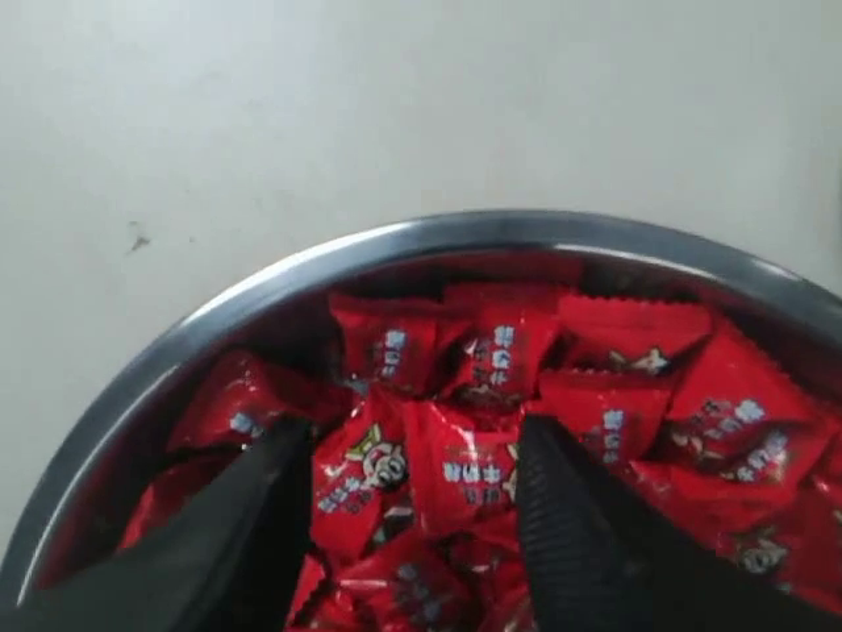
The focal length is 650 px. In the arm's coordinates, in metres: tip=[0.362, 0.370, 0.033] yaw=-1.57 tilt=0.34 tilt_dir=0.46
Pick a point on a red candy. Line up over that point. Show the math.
Red candy: at (463, 461)
Spot straight below the gripper: (433, 423)
Offset right in the picture ~ 0.007 m
Offset up in the picture ~ -0.007 m
Picture right, in the arm's axes = (cos(yaw), sin(yaw)) = (cos(-1.57), sin(-1.57)) = (0.001, -1.000)
Picture up, in the arm's axes = (-sin(yaw), cos(yaw)) = (1.000, 0.001)
Move = offset right * picture right + offset up * picture up = 0.007 * (0.001, -1.000) + (-0.007) * (1.000, 0.001) = (-0.007, -0.007) m
Target = tip + move = (0.362, 0.370) + (-0.007, -0.007) = (0.355, 0.363) m
Length of the move = sqrt((-0.007)**2 + (-0.007)**2) = 0.010 m
Lined up before the move (within 0.02 m)? 0.010 < 0.02, so yes
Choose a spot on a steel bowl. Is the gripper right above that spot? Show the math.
Steel bowl: at (272, 312)
Spot straight below the gripper: (433, 423)
Offset right in the picture ~ -0.033 m
Offset up in the picture ~ 0.025 m
Picture right, in the arm's axes = (cos(yaw), sin(yaw)) = (cos(-1.57), sin(-1.57)) = (0.001, -1.000)
Picture up, in the arm's axes = (-sin(yaw), cos(yaw)) = (1.000, 0.001)
Move = offset right * picture right + offset up * picture up = -0.033 * (0.001, -1.000) + 0.025 * (1.000, 0.001) = (0.025, 0.033) m
Target = tip + move = (0.362, 0.370) + (0.025, 0.033) = (0.387, 0.403) m
Length of the move = sqrt(0.025**2 + 0.033**2) = 0.041 m
Lined up (within 0.02 m)? 0.041 >= 0.02, so no
